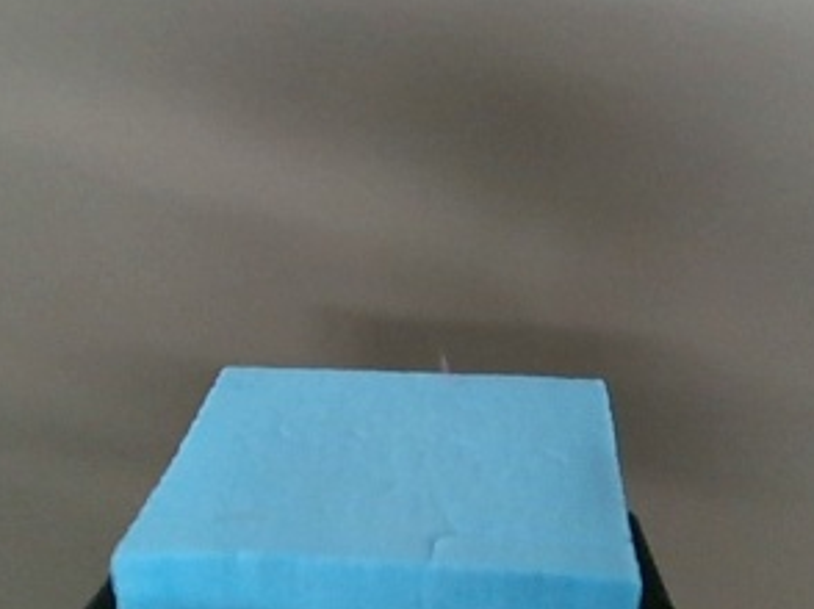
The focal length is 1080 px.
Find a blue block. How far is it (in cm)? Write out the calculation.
Location: (377, 571)
Endpoints: (114, 588), (638, 588)
Size in pixels = 638 - 114 = 524 px
Real size ≈ 6.0 cm
Depth = focal length * real size / size in pixels = 1080 * 6.0 / 524 = 12.4 cm
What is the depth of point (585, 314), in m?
0.23
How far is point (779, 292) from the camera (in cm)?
22.8
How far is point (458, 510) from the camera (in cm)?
13.3
